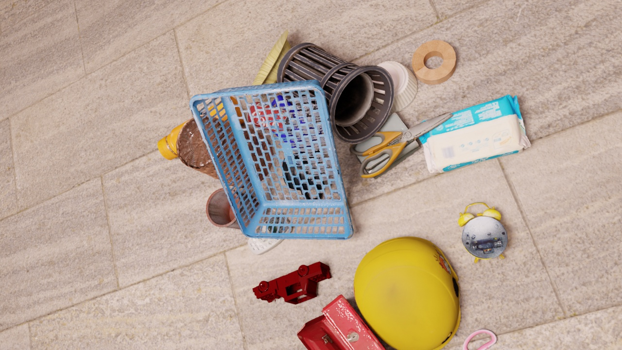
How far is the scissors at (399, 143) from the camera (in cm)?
92.7
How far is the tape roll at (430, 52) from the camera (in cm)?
98.6
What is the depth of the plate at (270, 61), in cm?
107.7
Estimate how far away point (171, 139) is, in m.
1.115
